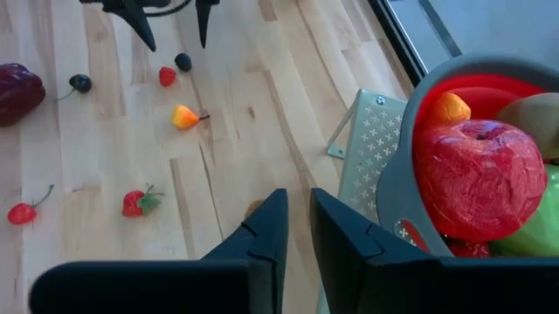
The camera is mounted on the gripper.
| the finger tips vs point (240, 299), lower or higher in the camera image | higher |
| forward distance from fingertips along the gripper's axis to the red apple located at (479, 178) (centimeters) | 5 |
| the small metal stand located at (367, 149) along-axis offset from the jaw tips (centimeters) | 16 |
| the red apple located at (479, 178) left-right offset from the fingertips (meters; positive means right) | 0.10 |
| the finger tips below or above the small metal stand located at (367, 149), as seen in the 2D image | below |
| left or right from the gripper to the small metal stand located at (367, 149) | right |
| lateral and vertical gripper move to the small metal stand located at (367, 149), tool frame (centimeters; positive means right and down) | [7, 3] |
